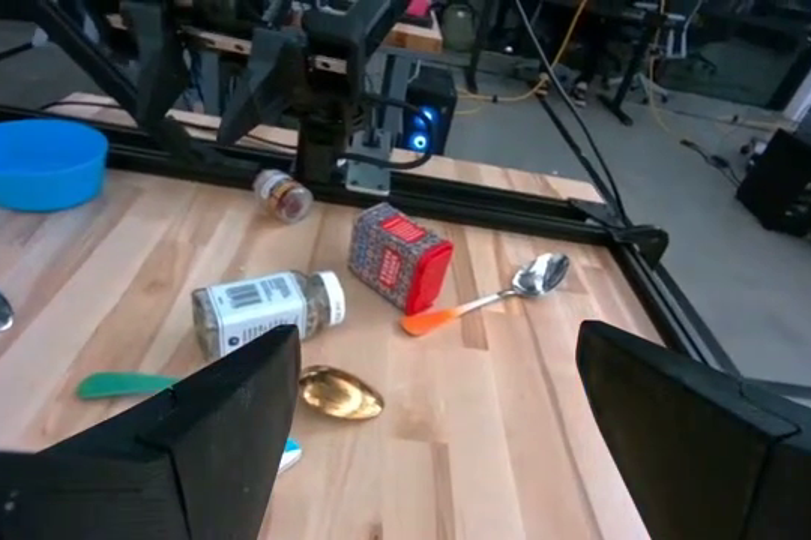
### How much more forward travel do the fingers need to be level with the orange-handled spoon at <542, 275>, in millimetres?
About 359 millimetres.

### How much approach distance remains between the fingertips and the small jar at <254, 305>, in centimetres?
About 22 centimetres.

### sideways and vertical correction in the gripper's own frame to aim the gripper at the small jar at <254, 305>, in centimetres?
Left by 12 centimetres, down by 9 centimetres.

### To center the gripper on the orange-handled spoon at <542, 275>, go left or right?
Right.

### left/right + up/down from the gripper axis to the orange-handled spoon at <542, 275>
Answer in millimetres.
Right by 126 millimetres, down by 122 millimetres.

